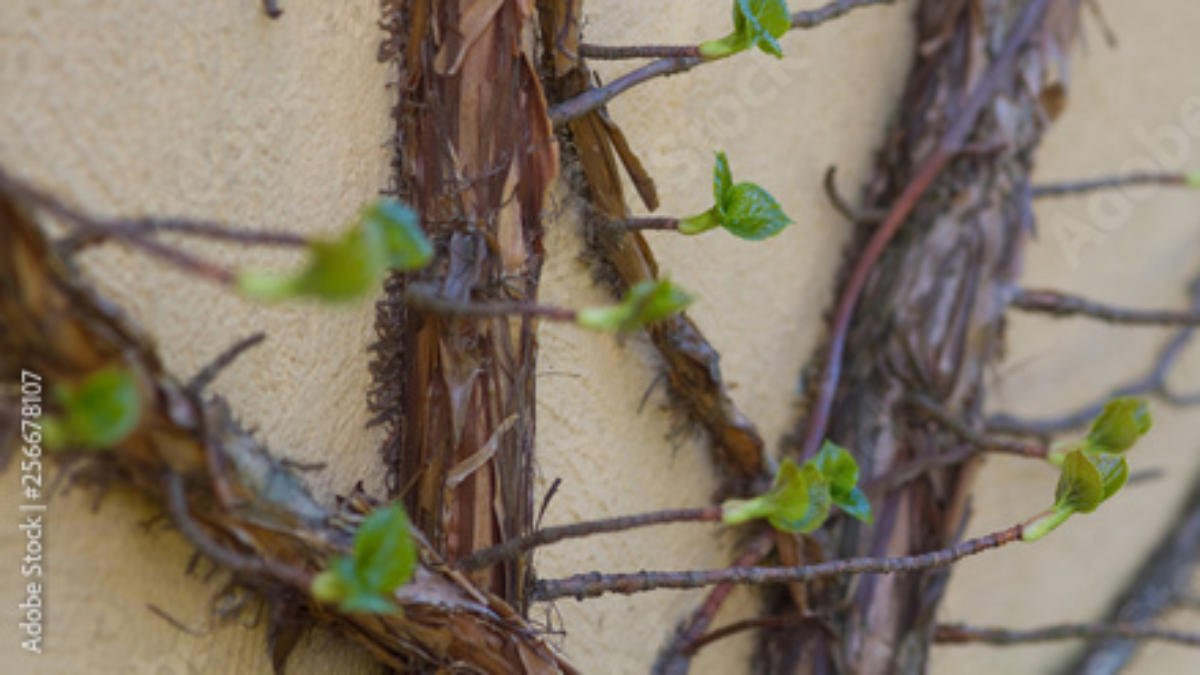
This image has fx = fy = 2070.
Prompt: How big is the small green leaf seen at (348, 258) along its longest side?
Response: 1.2 inches

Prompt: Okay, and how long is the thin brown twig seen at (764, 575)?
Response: 4.4 inches

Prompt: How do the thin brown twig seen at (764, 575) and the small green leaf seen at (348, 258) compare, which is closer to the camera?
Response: the small green leaf

